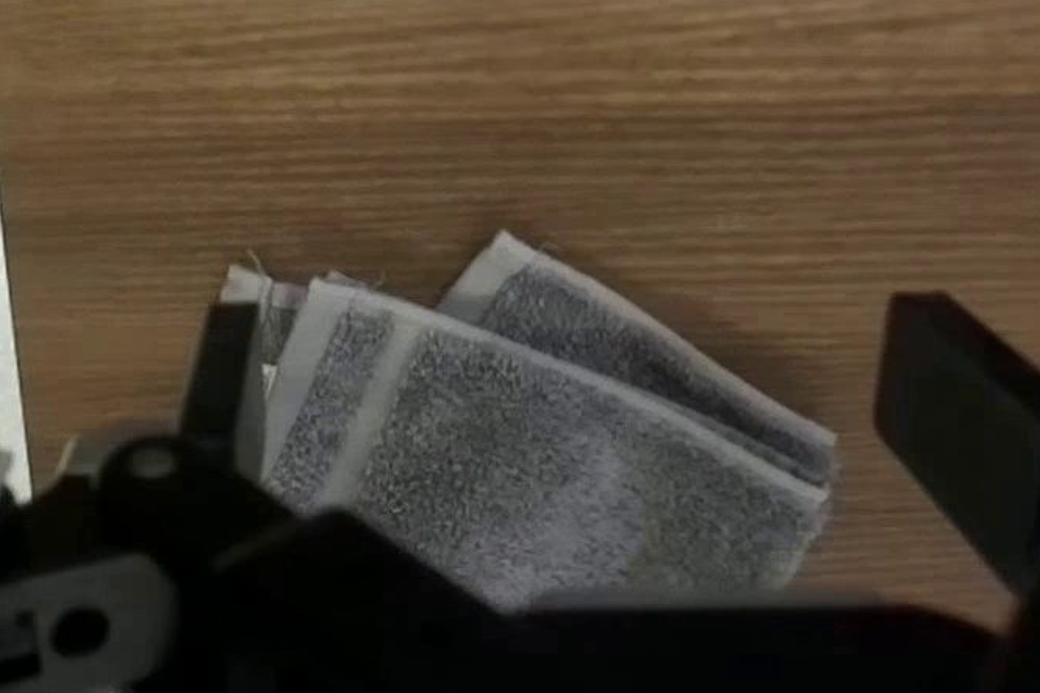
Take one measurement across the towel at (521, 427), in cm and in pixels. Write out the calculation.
True size ≈ 20.8 cm
Edge pixels: (229, 285), (799, 564)
Size in pixels = √((799 - 229)² + (564 - 285)²) = 635 px
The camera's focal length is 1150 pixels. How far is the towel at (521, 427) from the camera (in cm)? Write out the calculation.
Depth = focal length × true size / size in pixels = 1150 × 20.8 / 635 = 37.7 cm
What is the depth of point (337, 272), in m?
0.366
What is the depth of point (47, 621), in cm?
11.0
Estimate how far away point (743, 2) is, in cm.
35.0
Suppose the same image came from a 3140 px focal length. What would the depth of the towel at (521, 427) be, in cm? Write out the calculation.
Depth = focal length × true size / size in pixels = 3140 × 20.8 / 635 = 102.9 cm
